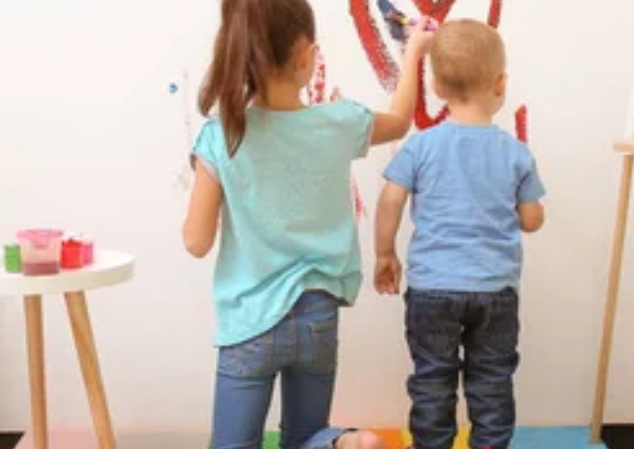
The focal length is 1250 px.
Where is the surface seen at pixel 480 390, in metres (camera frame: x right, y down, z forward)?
(0.33, 0.34, 2.54)

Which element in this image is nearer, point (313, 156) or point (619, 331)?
point (313, 156)

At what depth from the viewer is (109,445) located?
233cm

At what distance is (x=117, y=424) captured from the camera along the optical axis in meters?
2.92

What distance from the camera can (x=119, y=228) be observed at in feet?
9.46

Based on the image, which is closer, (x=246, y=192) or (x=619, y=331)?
(x=246, y=192)

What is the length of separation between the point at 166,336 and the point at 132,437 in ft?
0.77

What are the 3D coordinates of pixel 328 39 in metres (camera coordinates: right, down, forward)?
(0.03, -0.42, 2.83)

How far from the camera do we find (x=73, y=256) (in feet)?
7.60

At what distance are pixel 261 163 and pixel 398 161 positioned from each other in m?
0.31

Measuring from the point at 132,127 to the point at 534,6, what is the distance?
96 cm

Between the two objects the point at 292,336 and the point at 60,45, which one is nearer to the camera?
the point at 292,336

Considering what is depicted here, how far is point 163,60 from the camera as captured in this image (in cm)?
284

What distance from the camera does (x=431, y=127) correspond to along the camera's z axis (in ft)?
8.59

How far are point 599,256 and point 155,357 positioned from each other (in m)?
1.05

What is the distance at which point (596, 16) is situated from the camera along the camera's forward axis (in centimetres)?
284

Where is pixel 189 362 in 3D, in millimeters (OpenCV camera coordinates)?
(-290, 314, 2905)

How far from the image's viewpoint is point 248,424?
2427 mm

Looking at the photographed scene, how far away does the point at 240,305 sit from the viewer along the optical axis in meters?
2.43

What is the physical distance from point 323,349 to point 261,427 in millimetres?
193

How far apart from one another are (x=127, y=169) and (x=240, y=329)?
0.62 meters
